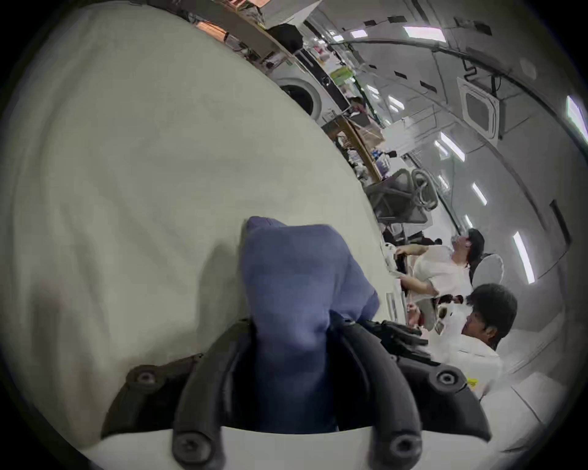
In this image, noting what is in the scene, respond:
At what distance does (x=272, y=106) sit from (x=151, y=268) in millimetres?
437

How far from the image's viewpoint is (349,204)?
1.624ft

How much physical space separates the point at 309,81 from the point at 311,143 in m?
0.892

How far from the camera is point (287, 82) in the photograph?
2.951ft

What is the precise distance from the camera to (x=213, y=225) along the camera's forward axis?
0.351 ft

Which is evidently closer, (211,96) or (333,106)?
(211,96)

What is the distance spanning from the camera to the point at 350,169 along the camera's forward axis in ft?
3.635

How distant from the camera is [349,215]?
424mm

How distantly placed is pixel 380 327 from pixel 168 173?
248 millimetres

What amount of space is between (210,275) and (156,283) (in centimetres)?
3.3

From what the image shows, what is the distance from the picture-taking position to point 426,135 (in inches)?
185.37

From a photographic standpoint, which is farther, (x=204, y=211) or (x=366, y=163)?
(x=366, y=163)

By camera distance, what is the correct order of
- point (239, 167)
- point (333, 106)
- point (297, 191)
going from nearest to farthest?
point (239, 167) < point (297, 191) < point (333, 106)

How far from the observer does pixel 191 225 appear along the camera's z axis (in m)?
0.093

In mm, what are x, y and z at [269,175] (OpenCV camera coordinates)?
(-28, -70, 193)

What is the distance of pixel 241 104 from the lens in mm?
216

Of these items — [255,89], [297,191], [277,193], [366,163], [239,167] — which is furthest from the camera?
[366,163]

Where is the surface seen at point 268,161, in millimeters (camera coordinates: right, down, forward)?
(-33, -93, 204)

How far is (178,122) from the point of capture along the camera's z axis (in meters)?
0.107

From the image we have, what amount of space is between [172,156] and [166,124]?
0.121 feet

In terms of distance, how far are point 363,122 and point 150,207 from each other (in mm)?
1871

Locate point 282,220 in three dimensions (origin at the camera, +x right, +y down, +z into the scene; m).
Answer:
(-0.012, -0.015, 0.174)

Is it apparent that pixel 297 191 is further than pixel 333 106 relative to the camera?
No
